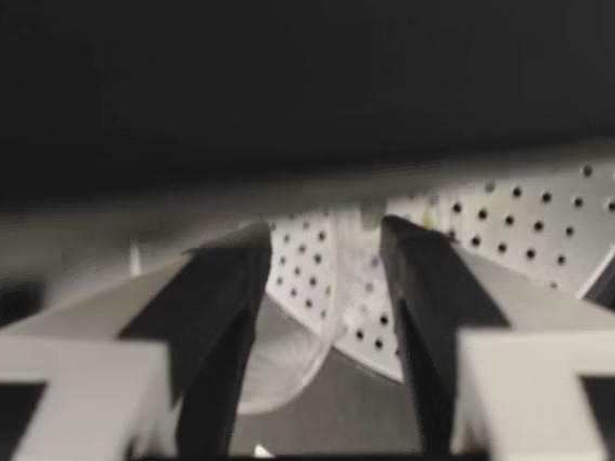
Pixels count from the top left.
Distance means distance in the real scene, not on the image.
Operator: Distance of the spot at [321, 402] relative to the spot at [40, 364]? Answer in a sentence.
Robot: A string stretched from the spot at [40, 364] to the spot at [321, 402] would measure 26.7cm.
Operator: Distance of the spot at [23, 358] relative to the spot at [553, 345]? Answer in a sentence.
Robot: A string stretched from the spot at [553, 345] to the spot at [23, 358] would measure 4.8cm.
Operator: Distance of the spot at [28, 297] relative to the spot at [94, 307]? Answer in a sentence.
Robot: A string stretched from the spot at [94, 307] to the spot at [28, 297] would measure 51.4cm.
Operator: How much farther into the scene does the spot at [321, 402] lie than the spot at [487, 241]? Answer in a sentence.
Robot: The spot at [321, 402] is farther from the camera than the spot at [487, 241] by 10.8cm.
Operator: Depth check: is the spot at [28, 297] in front of the spot at [553, 345] from the camera's point of view?
Robot: nope
Operator: Is the spot at [94, 307] less than 10cm out from the lens?
Robot: yep
